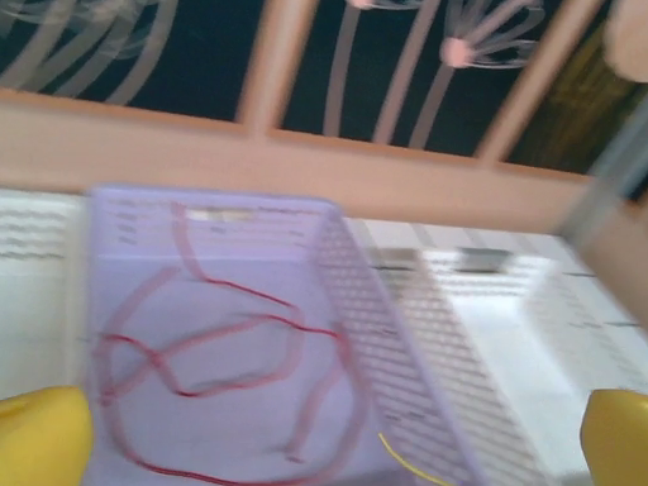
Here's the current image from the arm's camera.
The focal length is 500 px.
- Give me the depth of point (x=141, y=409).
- 39.2 cm
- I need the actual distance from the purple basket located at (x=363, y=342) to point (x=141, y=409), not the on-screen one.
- 20.8 cm
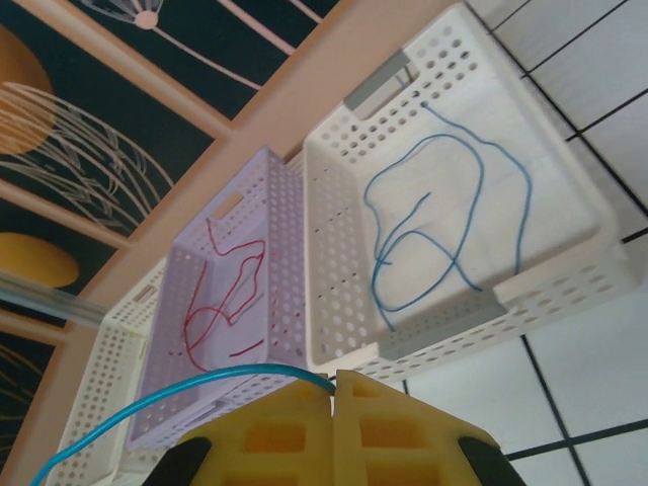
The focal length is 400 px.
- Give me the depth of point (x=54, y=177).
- 67.6 cm
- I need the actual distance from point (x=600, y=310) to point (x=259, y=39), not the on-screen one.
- 50.4 cm
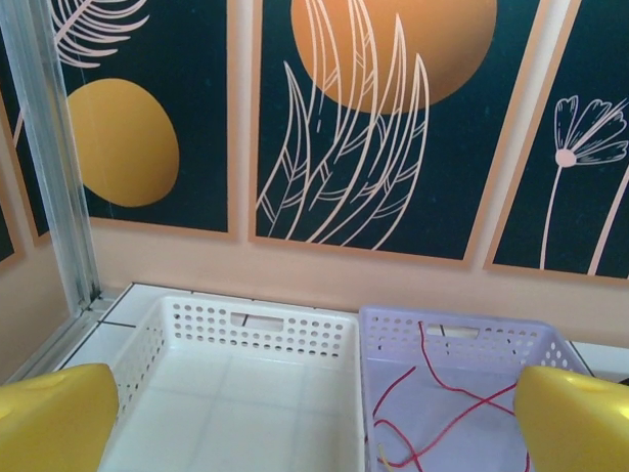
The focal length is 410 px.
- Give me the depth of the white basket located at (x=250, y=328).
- 51.3 cm
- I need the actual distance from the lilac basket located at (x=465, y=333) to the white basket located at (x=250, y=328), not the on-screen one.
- 28.1 cm
